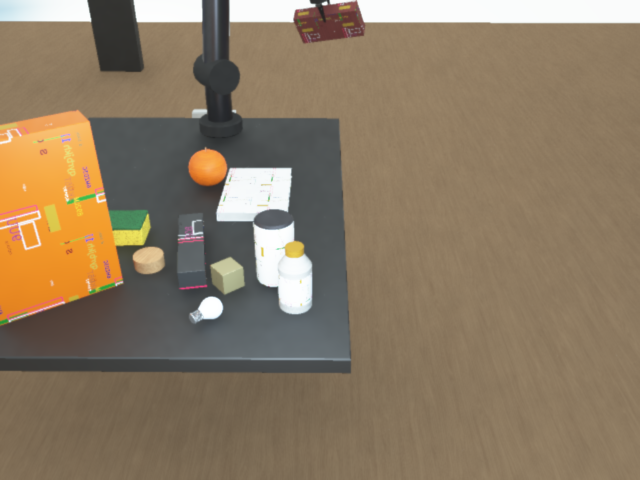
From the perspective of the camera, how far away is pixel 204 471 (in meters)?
1.460

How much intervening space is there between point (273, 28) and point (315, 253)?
4.414 m

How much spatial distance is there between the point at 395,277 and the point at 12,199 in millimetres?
1438

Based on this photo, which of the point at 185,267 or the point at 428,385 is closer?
the point at 185,267

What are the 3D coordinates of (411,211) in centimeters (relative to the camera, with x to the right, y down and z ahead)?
(37.6, -11.7, 252.0)

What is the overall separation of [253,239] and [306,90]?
278.3 centimetres

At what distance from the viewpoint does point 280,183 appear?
4.395 ft

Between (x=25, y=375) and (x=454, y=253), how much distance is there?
1462mm

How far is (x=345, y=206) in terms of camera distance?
100.62 inches

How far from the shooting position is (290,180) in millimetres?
1393

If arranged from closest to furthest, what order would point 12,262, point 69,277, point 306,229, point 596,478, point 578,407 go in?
point 12,262
point 69,277
point 306,229
point 596,478
point 578,407

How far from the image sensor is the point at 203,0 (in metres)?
1.459

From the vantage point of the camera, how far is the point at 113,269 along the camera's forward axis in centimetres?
103.7

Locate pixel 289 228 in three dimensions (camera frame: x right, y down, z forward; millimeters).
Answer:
(-50, -19, 1000)

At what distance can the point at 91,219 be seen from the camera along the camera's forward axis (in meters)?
0.974

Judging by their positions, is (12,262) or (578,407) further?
(578,407)

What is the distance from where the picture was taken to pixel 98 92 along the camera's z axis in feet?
12.374
